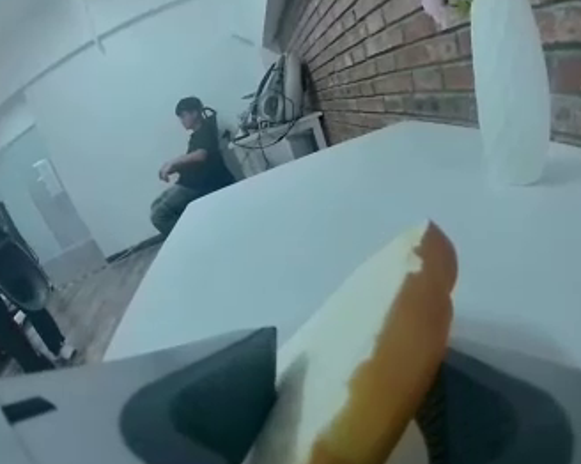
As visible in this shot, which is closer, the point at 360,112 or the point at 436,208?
the point at 436,208

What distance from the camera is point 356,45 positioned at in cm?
72.8

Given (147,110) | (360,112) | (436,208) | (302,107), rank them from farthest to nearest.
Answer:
(147,110) → (302,107) → (360,112) → (436,208)

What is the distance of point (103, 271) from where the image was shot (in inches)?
112.18

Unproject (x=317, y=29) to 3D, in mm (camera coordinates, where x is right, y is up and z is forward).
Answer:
(87, 892, 990)

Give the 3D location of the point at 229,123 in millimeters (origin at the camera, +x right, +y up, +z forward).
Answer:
(-581, 978, 2349)

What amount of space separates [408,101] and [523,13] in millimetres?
498

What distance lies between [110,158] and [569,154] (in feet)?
10.100

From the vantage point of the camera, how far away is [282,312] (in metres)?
0.208

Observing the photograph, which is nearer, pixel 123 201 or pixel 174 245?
pixel 174 245

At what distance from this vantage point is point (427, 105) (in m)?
0.512

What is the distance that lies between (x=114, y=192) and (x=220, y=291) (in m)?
2.867

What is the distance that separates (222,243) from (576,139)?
49.5cm

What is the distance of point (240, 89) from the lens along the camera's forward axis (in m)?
2.229

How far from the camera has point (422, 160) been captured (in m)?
0.362

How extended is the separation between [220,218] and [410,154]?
336 millimetres

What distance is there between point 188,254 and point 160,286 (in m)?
0.067

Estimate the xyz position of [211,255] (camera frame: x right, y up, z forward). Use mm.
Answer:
(-100, -31, 346)

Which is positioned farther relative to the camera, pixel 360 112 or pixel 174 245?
pixel 360 112

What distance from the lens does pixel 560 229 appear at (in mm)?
144

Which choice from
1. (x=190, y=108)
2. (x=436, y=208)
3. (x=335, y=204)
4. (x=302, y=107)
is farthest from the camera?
(x=190, y=108)

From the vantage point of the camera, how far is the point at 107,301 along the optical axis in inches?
85.22

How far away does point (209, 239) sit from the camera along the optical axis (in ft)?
1.292
